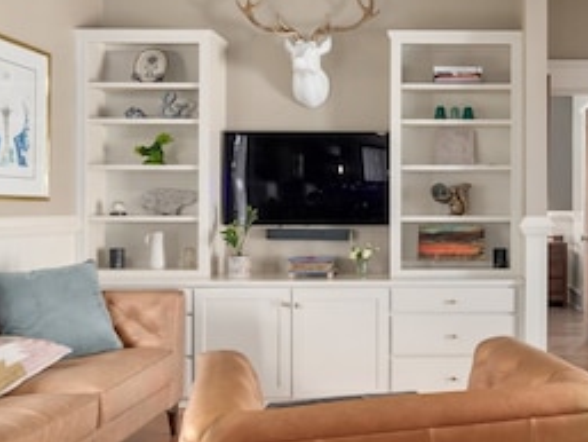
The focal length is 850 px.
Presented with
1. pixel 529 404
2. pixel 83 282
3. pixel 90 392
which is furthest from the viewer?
pixel 83 282

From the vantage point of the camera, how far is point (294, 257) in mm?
5527

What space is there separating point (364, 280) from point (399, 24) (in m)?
1.70

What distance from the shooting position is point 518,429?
1713 millimetres

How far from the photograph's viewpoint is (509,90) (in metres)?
5.18

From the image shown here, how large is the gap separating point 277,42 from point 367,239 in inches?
54.3

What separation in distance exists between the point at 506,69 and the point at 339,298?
1798 millimetres

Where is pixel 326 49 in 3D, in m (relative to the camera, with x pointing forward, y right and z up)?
(5.32, 0.21, 1.04)

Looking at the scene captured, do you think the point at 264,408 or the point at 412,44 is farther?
the point at 412,44

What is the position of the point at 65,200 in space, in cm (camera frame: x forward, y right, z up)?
(532, -131, 11)

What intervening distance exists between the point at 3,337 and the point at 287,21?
278 cm

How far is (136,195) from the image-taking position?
569 cm

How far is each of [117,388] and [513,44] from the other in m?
3.03

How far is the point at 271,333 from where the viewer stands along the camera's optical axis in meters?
5.03

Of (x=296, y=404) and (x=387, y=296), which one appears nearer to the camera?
(x=296, y=404)

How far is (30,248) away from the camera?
491 centimetres

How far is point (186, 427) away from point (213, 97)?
393cm

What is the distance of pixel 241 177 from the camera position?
5.49m

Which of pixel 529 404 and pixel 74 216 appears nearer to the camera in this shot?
pixel 529 404

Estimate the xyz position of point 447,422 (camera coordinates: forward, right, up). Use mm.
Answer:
(1682, 310, -408)

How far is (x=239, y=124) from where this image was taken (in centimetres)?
566

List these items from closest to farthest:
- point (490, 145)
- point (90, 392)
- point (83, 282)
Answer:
point (90, 392) → point (83, 282) → point (490, 145)

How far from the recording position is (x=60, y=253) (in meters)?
5.24
